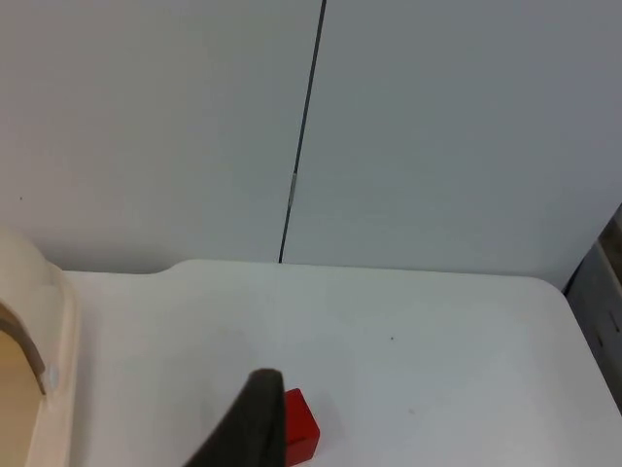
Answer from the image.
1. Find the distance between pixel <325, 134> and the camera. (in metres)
0.601 metres
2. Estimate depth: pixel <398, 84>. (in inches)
22.2 inches
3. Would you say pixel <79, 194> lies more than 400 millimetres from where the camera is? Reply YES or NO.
YES
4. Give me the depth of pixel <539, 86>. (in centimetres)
57.9 centimetres
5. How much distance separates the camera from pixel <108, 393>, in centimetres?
58.4 centimetres
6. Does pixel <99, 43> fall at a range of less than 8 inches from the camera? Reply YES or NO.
NO
